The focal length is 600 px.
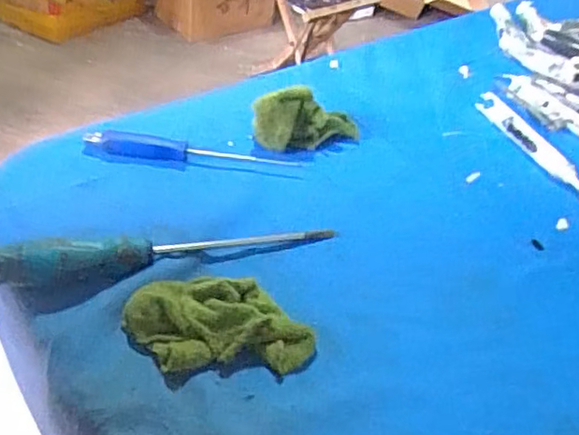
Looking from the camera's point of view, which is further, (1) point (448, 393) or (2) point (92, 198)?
(2) point (92, 198)

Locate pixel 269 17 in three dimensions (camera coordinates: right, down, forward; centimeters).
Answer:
(-6.9, -70.4, 209.2)

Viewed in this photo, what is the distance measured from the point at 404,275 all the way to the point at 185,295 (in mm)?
170

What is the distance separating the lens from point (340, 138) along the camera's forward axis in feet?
1.95

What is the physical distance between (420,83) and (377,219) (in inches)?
10.96

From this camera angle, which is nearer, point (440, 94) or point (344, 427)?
point (344, 427)

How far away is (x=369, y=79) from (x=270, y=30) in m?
1.52

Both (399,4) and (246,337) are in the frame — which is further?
(399,4)

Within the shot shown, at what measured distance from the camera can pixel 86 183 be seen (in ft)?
1.66

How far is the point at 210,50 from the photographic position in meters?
2.13

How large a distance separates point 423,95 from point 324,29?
1.25m

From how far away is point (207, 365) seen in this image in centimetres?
37.9

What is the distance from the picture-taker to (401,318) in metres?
0.43

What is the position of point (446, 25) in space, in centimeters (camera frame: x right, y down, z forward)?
(22.5, -27.5, 85.8)

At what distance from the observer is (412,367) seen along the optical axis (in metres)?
0.40

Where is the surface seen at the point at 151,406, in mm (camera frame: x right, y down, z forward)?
(-81, 110, 357)

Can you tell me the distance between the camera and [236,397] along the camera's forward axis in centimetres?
36.9

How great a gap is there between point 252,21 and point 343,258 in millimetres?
1803

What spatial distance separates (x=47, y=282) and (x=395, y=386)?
0.24 meters

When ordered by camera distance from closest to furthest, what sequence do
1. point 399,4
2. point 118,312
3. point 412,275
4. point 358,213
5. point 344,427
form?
point 344,427 < point 118,312 < point 412,275 < point 358,213 < point 399,4

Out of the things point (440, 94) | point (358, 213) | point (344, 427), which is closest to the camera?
point (344, 427)

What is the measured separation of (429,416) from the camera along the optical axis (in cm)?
37.8

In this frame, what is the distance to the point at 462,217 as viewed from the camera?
52.9cm
